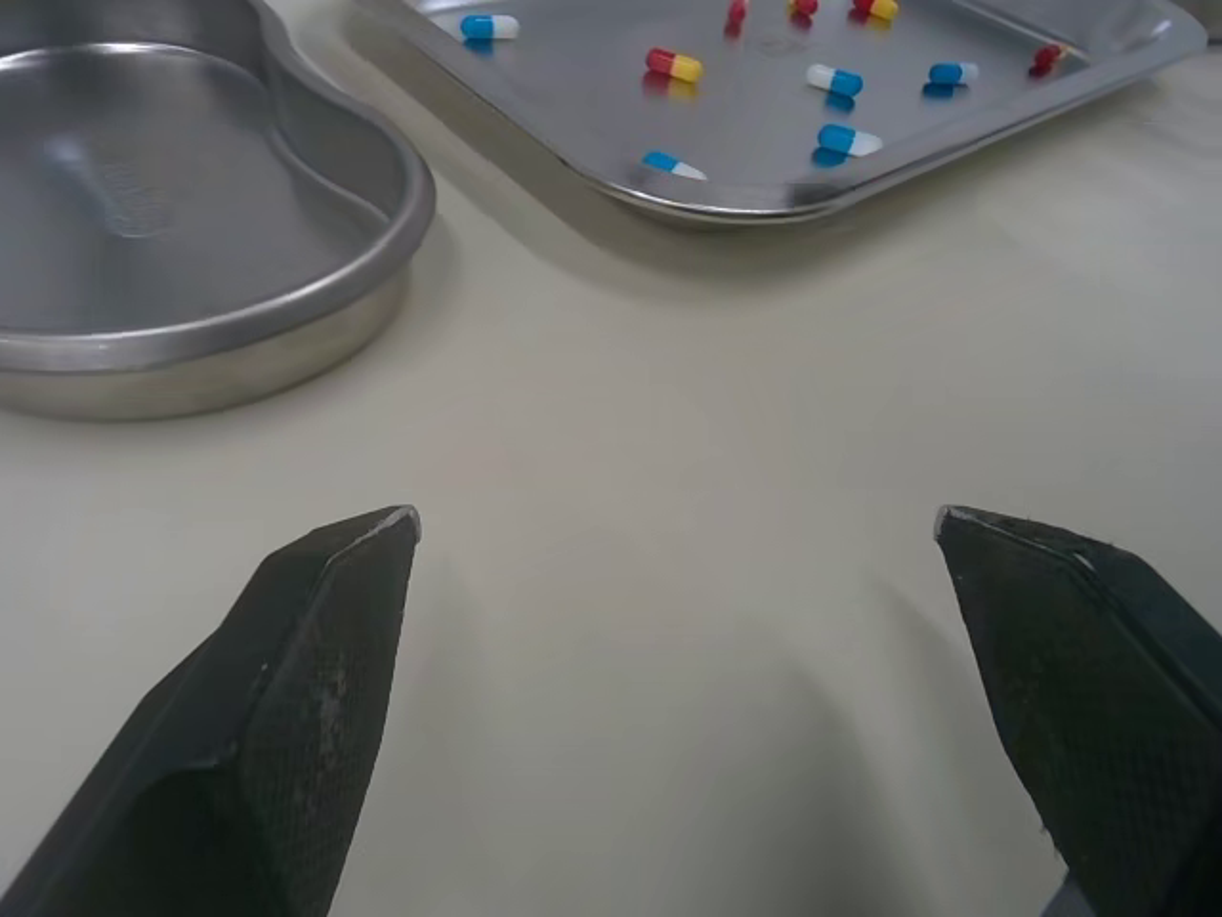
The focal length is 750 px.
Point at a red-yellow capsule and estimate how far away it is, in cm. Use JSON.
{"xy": [671, 65], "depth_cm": 25.9}
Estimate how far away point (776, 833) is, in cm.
10.9
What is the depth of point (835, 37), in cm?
30.8
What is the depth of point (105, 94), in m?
0.21
